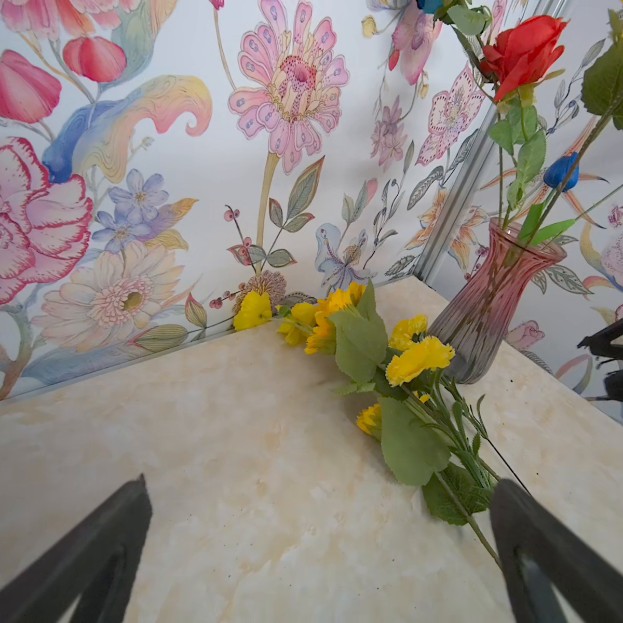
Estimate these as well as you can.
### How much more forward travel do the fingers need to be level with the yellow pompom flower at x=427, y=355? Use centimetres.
About 21.6 cm along the axis.

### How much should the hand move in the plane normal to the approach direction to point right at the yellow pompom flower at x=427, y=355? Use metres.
The gripper should go 0.102 m to the right and 0.105 m down.

